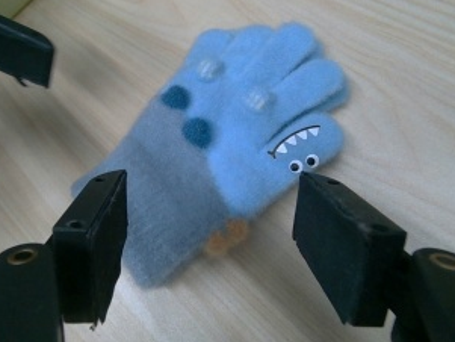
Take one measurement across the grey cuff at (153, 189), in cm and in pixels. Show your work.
Physical span: about 6.2 cm
Endpoints: (120, 144), (198, 251)
Apparent span = sqrt((198 - 120)^2 + (251 - 144)^2) = 132 px
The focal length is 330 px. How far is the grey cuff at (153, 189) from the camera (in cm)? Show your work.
Distance = focal length * physical span / apparent span = 330 * 6.2 / 132 = 15.5 cm
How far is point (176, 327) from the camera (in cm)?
14.1
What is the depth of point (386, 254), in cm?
6.8
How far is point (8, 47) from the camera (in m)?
0.152
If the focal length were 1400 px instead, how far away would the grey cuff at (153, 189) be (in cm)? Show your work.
Distance = focal length * physical span / apparent span = 1400 * 6.2 / 132 = 65.8 cm
